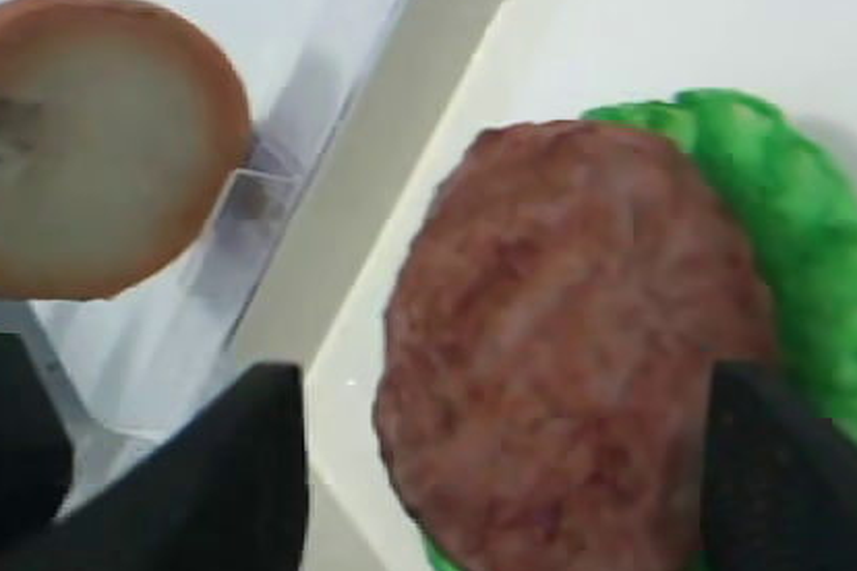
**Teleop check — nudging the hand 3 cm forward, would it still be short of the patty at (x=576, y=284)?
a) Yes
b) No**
a) Yes

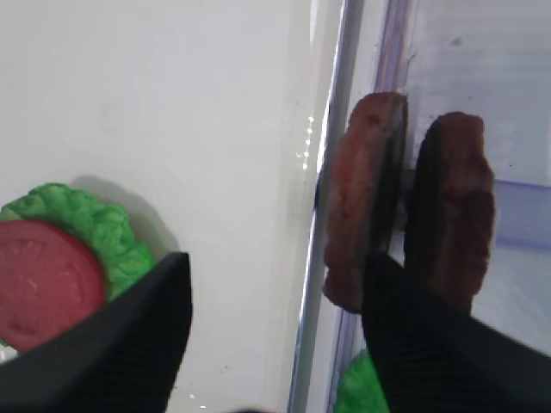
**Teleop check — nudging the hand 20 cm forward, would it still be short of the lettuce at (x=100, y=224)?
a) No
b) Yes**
a) No

